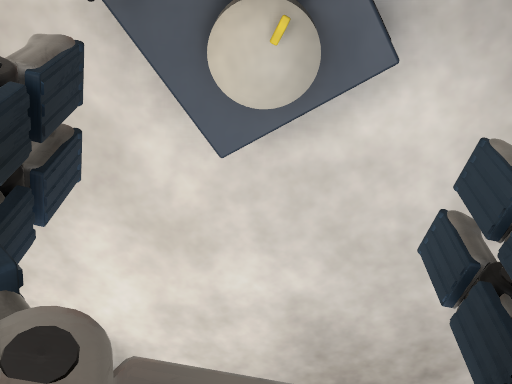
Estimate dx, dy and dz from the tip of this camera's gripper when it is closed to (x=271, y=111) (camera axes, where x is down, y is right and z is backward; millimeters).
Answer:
(-32, 3, -99)

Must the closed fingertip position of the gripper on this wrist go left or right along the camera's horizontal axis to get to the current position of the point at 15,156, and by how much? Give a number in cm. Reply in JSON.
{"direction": "left", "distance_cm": 5.9}

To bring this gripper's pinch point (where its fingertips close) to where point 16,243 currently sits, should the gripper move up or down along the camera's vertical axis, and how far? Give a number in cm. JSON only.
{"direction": "down", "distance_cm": 2.4}

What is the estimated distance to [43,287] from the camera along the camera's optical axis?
39.4 cm

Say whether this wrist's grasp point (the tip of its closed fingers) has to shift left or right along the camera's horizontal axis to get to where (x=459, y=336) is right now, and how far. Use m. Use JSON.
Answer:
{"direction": "right", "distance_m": 0.053}

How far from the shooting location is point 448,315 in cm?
39.4

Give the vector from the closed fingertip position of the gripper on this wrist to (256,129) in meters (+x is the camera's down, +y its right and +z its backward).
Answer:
(-0.024, -0.005, -0.105)

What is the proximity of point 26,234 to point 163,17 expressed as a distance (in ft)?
0.461

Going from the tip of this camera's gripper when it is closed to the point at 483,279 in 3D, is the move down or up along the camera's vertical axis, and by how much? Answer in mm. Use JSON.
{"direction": "down", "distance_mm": 36}

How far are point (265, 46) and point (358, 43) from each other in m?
0.051

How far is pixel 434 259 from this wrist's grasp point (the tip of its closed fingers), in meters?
0.064

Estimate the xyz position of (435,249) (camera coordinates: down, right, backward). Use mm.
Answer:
(19, 60, -153)

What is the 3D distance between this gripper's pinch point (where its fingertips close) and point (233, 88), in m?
0.085

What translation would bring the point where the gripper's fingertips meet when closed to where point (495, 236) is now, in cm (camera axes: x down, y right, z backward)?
(2.3, 6.2, 2.1)

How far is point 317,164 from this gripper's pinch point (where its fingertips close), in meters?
0.172

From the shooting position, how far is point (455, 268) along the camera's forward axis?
14.1cm

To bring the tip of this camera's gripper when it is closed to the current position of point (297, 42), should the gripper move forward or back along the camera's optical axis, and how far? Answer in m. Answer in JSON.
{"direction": "forward", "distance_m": 0.059}

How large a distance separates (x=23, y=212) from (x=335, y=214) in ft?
0.834

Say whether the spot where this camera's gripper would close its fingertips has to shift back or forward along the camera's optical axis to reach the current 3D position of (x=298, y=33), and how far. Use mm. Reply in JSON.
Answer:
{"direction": "forward", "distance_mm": 58}

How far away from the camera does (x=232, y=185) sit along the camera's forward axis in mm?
329
